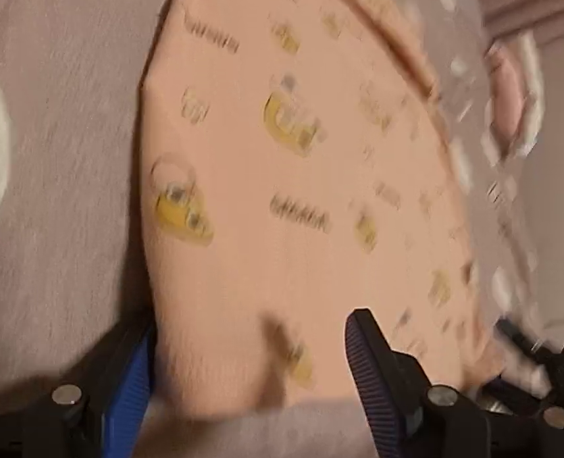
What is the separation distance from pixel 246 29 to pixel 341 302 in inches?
5.46

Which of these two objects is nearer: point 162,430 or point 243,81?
point 162,430

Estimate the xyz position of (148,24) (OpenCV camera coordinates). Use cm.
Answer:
(-5.2, -8.0, 13.8)

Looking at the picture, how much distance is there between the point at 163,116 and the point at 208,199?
3.2cm

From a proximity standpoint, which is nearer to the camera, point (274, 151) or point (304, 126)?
point (274, 151)

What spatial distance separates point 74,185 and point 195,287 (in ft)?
0.151

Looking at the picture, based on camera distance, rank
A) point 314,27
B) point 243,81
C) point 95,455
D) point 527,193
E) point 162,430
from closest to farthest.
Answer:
point 95,455 < point 162,430 < point 243,81 < point 314,27 < point 527,193

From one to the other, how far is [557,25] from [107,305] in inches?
76.06

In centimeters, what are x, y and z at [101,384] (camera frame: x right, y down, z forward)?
(-4.0, 3.5, 7.9)

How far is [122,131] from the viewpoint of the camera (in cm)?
11.8

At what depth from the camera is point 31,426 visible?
0.203ft

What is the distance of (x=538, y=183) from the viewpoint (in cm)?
123.6

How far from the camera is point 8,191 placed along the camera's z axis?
8.7 centimetres

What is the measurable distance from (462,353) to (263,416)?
0.734 feet

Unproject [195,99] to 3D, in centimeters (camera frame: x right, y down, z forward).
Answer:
(-3.1, -4.8, 14.1)

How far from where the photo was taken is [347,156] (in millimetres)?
225

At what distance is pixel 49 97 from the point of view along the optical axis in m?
0.100

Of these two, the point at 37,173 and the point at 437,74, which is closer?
the point at 37,173

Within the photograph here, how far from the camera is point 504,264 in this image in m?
0.544

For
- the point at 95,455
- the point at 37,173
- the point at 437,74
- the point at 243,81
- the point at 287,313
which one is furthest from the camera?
the point at 437,74

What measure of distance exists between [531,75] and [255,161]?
2.874ft

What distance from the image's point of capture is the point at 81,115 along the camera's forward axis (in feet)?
0.353

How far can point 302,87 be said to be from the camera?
208mm
